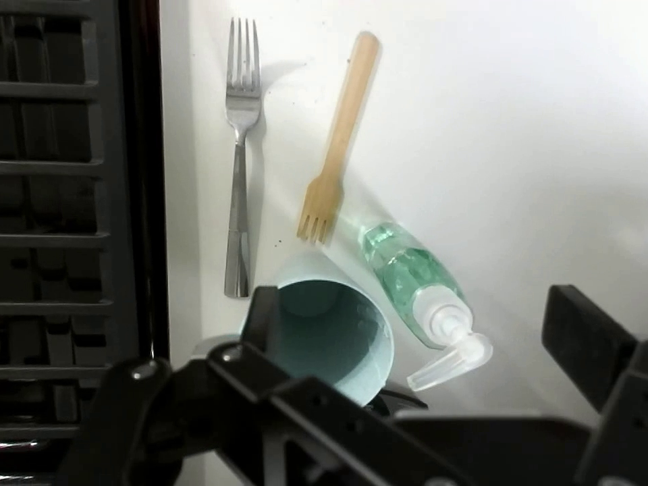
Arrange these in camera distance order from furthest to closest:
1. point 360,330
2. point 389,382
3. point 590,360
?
point 389,382, point 360,330, point 590,360

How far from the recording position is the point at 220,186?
38.2 cm

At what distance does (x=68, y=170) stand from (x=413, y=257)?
0.239 meters

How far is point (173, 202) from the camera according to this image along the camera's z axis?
383mm

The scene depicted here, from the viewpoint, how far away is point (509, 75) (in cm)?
37.6

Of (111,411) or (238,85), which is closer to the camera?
(111,411)

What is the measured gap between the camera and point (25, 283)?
40.2 centimetres

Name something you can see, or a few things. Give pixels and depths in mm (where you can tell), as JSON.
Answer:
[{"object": "metal fork", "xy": [240, 155], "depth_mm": 369}, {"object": "clear spout", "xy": [451, 361]}, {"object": "wooden fork", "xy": [340, 142], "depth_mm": 379}]

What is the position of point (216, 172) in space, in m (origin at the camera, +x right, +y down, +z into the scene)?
(-0.083, -0.054, 0.379)

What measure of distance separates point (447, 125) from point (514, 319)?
0.174 meters

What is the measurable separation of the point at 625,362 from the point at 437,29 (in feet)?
1.006

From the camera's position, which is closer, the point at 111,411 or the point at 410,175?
the point at 111,411

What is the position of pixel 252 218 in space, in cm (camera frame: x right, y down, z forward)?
(-5.7, -1.9, 38.9)

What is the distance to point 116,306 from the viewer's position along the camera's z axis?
36.4cm

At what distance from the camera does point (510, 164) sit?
0.392 metres

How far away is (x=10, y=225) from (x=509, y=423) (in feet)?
1.343

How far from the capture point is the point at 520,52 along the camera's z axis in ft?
1.222

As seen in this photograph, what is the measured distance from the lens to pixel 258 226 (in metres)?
0.391
